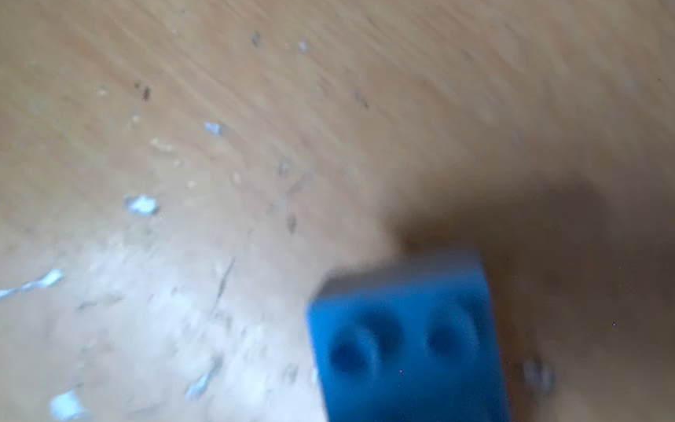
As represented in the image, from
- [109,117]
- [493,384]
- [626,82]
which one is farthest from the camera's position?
[109,117]

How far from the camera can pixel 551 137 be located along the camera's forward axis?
11.4 centimetres

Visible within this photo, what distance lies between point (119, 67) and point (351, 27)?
55 mm

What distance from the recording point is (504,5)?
0.11 metres

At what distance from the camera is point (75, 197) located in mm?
136

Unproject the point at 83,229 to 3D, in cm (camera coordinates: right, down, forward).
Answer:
(-5.9, 0.4, 13.7)

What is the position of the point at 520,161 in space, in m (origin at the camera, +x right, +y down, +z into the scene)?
(0.043, -0.011, 0.116)

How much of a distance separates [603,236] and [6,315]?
0.14m

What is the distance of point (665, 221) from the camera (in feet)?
0.37

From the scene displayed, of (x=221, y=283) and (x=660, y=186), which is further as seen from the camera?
(x=221, y=283)

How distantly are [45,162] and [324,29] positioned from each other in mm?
73

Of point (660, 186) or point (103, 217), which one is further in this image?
point (103, 217)

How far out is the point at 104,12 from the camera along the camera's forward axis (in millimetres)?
128

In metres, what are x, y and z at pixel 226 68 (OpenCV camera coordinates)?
(-0.024, -0.031, 0.125)

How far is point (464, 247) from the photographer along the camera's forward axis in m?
0.12

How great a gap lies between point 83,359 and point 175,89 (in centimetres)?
6.7

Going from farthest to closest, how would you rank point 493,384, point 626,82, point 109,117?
point 109,117 → point 626,82 → point 493,384

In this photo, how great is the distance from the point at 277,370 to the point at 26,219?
0.07 metres

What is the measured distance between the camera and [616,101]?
0.11 m

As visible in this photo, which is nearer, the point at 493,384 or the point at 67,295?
the point at 493,384

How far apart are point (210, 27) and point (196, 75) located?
0.035ft

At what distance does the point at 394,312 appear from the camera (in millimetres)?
86

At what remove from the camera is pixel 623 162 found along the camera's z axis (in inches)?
4.42
